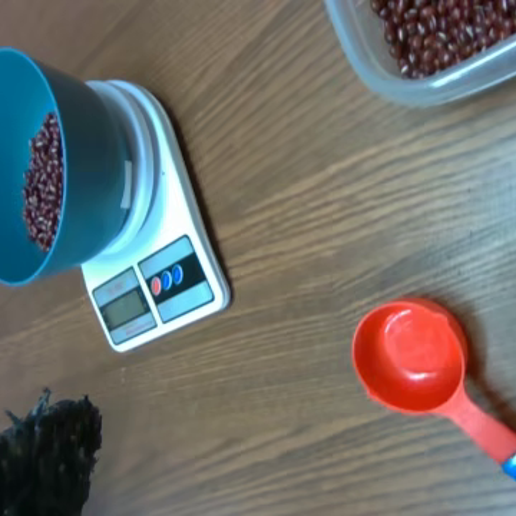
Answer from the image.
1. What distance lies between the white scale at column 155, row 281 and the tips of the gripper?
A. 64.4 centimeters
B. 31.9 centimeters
B
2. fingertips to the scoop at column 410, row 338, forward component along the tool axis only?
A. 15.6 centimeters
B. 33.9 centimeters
A
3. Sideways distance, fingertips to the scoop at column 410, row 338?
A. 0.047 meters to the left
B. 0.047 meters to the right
B
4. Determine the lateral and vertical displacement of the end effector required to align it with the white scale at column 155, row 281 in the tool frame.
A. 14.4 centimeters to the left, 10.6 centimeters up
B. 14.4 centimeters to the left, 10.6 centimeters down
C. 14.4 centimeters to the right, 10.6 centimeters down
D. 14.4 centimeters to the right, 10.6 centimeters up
B
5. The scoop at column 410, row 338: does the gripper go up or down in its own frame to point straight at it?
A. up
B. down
B
